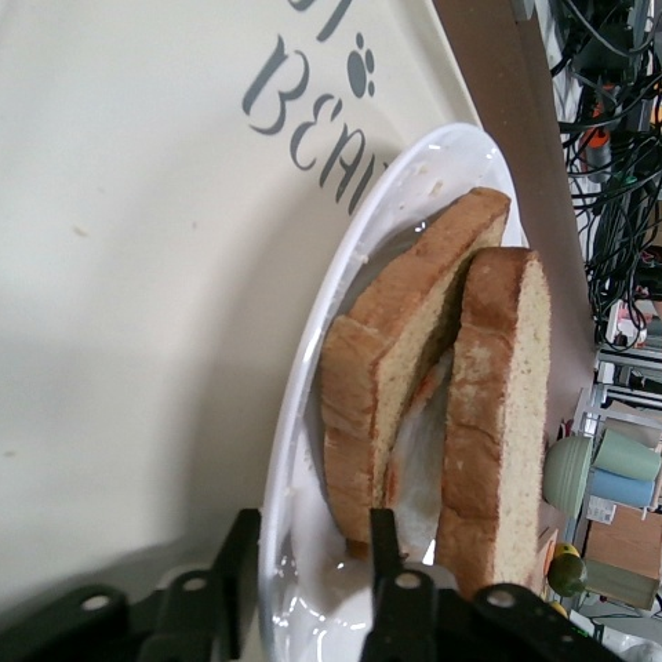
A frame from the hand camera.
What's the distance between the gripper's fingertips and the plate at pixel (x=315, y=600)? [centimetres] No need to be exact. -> 2 cm.
